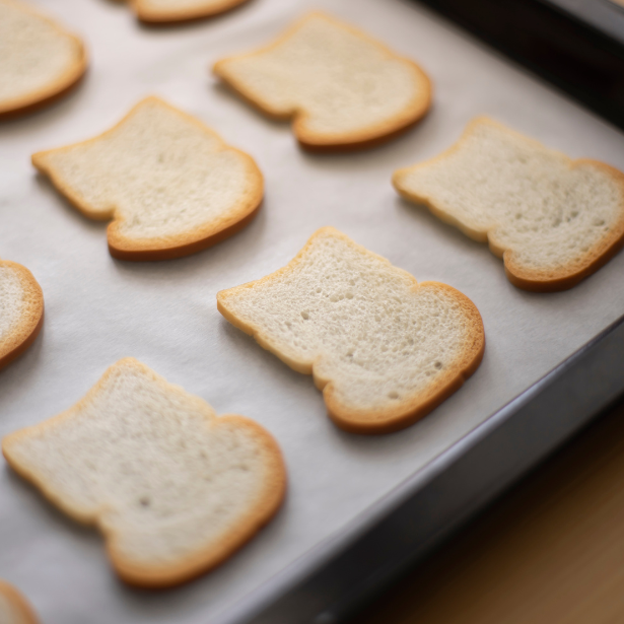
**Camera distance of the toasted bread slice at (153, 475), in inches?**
Approx. 14.0 inches

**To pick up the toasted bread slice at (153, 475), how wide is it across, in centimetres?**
Approx. 8.8 centimetres

